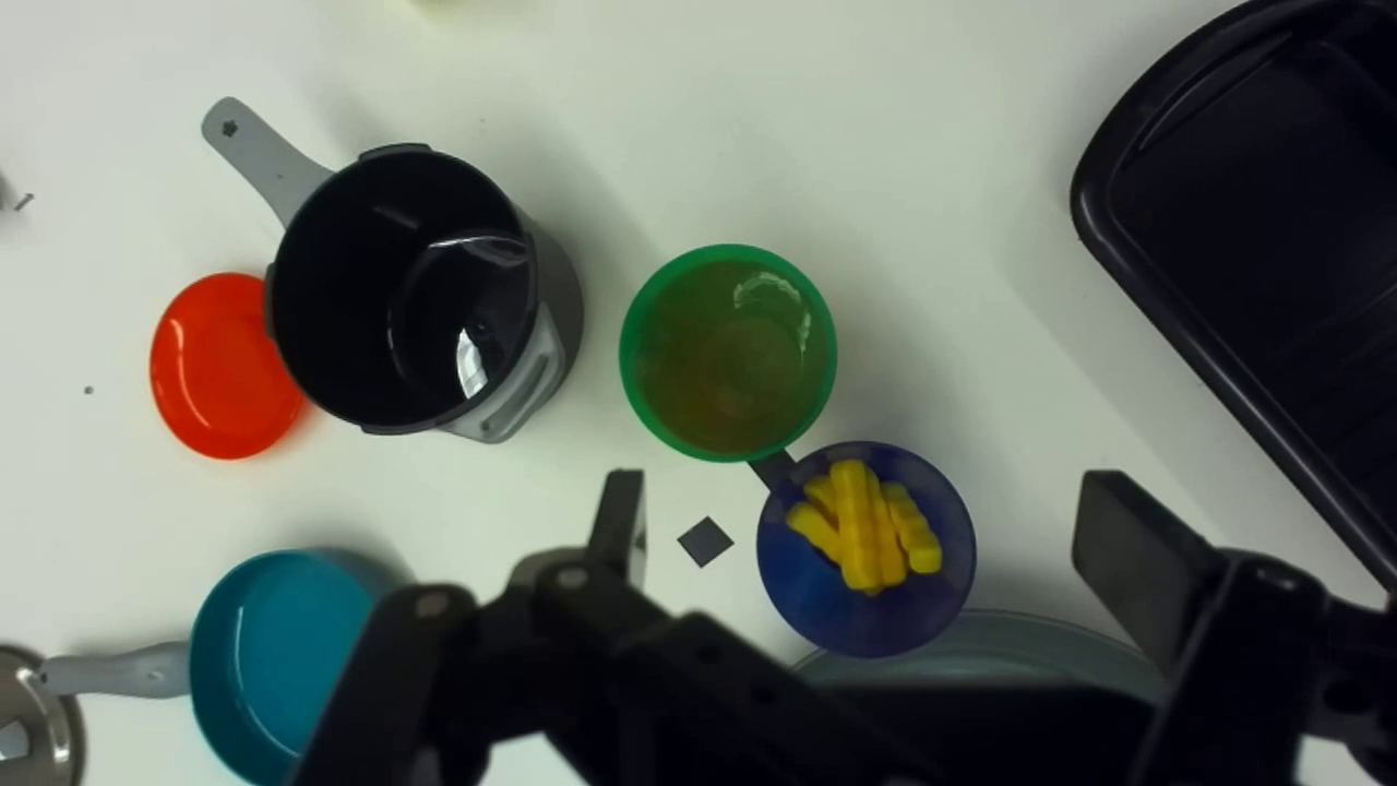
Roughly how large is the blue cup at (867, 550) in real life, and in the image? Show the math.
Actual size ≈ 8.5 cm
Endpoints: (757, 550), (975, 550)
Apparent size = 975 - 757 = 218 px
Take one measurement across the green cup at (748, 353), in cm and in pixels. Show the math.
Actual size ≈ 7.8 cm
Endpoints: (620, 353), (835, 353)
Apparent size = 835 - 620 = 215 px
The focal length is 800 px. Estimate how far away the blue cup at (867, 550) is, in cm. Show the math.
Distance from the camera = focal length · actual size / apparent size = 800 · 8.5 / 218 = 31.2 cm
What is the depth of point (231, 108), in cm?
33.9
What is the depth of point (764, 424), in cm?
33.3
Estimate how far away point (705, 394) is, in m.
0.358
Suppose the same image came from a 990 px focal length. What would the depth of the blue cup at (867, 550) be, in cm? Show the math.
Distance from the camera = focal length · actual size / apparent size = 990 · 8.5 / 218 = 38.6 cm
